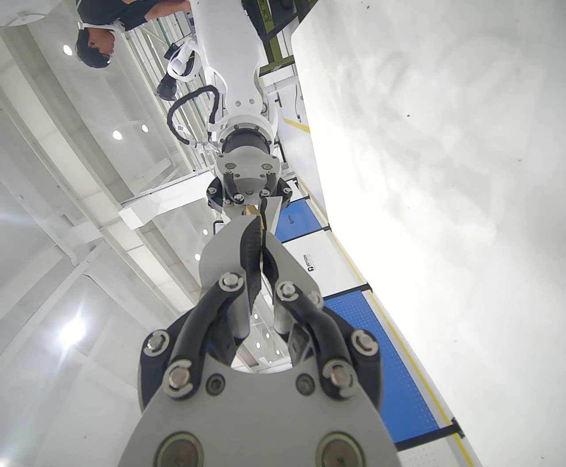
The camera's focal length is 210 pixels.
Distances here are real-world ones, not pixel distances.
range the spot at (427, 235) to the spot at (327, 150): 36 centimetres
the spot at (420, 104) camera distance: 20 centimetres
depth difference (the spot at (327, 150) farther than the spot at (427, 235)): 28 centimetres
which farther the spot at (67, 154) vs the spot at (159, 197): The spot at (159, 197)
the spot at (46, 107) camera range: 258 centimetres
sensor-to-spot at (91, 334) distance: 283 centimetres
